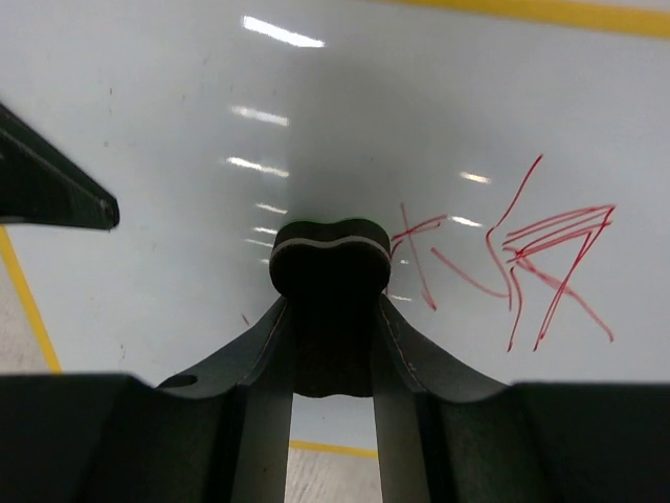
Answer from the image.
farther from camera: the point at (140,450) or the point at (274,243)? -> point at (274,243)
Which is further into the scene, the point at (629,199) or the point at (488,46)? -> point at (629,199)
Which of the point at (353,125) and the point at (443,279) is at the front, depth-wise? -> point at (353,125)
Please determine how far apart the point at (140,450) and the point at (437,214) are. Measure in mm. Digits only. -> 121
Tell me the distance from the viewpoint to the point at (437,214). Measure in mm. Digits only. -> 140
